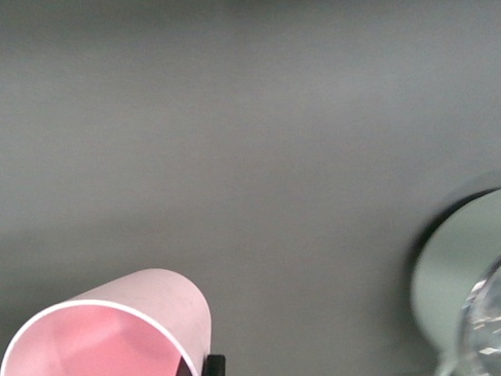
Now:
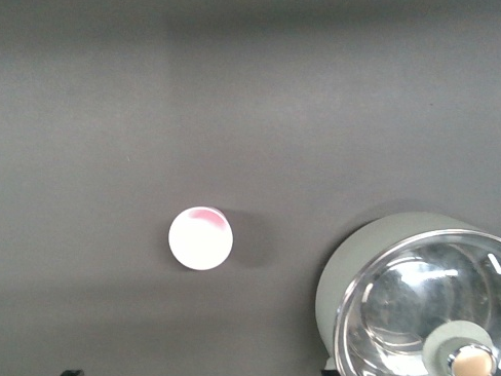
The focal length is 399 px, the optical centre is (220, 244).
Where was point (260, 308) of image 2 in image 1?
[347, 299]
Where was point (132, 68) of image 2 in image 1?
[191, 48]
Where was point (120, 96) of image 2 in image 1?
[179, 83]
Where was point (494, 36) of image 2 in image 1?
out of view
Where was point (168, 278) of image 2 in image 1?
[248, 280]
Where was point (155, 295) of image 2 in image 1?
[235, 298]
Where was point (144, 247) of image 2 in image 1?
[219, 249]
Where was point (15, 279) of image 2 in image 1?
hidden
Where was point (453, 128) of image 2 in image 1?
out of view
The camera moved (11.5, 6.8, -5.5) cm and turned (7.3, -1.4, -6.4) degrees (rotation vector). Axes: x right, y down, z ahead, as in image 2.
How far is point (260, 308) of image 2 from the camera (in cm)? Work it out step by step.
Same point in image 1: (347, 299)
Lens distortion: small
Without the rotation = (347, 299) rotated by (-7.3, 1.4, 6.4) degrees = (352, 368)
Shift in x = 352 - 260 = 92 px
Pixels from centre = 352 - 220 = 132 px
Depth = (focal length * move right - pixels from centre * move ahead) / shift = (399 * 11.5 - 132 * (-5.5)) / 92 = (4588.5 - (-726)) / 92 = 5314.5 / 92 = 57.8 cm
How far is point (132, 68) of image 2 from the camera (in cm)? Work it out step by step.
Same point in image 1: (191, 48)
Lens distortion: small
Without the rotation = (191, 48) rotated by (-7.3, 1.4, 6.4) degrees = (220, 106)
Shift in x = 220 - 132 = 88 px
Pixels from centre = 220 - 220 = 0 px
Depth = (focal length * move right - pixels from centre * move ahead) / shift = (399 * 11.5 - 0 * (-5.5)) / 88 = (4588.5 - 0) / 88 = 4588.5 / 88 = 52.1 cm
